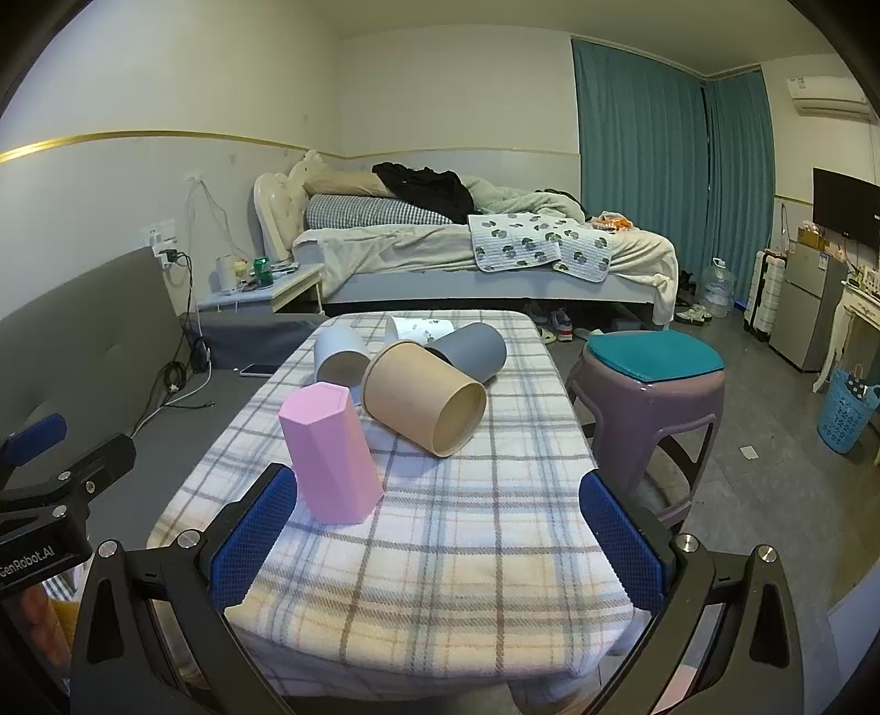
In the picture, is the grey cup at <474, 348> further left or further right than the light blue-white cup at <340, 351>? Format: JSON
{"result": "right"}

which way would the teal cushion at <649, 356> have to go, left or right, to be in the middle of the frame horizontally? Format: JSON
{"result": "left"}

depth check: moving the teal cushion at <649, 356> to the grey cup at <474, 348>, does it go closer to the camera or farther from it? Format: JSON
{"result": "closer"}

